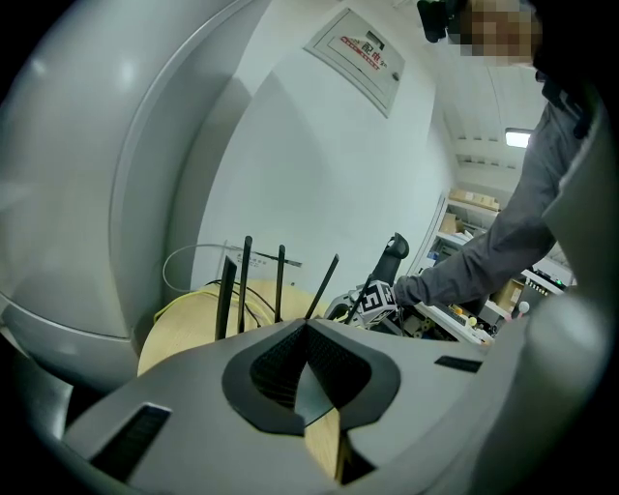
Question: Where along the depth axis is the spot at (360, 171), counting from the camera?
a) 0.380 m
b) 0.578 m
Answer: b)

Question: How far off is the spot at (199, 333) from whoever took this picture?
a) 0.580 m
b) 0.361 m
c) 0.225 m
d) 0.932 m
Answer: c)

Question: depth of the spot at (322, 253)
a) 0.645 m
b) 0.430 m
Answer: a)

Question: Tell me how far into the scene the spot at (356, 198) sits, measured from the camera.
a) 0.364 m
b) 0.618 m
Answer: b)

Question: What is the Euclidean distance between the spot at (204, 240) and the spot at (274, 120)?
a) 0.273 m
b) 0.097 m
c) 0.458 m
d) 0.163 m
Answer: c)

